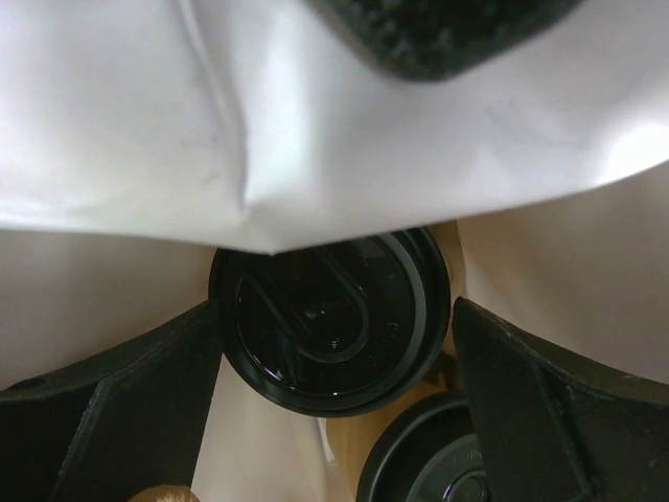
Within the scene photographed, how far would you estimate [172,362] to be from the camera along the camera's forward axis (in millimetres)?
102

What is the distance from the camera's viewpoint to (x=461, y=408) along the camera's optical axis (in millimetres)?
157

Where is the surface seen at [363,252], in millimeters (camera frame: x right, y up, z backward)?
(7, 2, -135)

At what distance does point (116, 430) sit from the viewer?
0.253ft

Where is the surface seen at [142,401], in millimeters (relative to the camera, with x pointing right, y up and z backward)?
(-43, -31, -87)

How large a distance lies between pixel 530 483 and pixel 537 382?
2.4 centimetres

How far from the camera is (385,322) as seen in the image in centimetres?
13.9

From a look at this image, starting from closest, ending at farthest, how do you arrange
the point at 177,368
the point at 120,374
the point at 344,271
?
the point at 120,374 < the point at 177,368 < the point at 344,271

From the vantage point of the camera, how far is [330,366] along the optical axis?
0.141 m

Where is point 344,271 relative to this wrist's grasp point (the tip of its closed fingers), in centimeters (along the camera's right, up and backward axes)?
(0.2, 1.3, 1.3)

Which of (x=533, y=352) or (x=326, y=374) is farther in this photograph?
(x=326, y=374)

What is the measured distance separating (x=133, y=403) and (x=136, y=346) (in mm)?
17

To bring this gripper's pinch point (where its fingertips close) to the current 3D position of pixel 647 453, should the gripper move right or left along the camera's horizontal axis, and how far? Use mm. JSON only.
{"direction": "right", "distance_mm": 43}

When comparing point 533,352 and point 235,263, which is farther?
point 235,263

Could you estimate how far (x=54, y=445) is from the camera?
61 millimetres

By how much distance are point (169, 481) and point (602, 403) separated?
0.097m

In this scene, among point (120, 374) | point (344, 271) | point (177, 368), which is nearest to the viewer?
point (120, 374)

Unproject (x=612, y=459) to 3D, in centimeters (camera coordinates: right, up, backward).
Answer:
(4.1, -3.1, -6.2)

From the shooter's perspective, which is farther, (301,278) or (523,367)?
(301,278)

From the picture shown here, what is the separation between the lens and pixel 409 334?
0.457ft

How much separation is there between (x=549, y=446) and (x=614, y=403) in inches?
0.97

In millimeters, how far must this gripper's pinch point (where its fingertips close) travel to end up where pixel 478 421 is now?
59

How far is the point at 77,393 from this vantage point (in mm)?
67

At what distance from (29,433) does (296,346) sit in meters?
0.089

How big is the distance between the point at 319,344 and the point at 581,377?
8.3cm

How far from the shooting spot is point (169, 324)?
0.369 feet
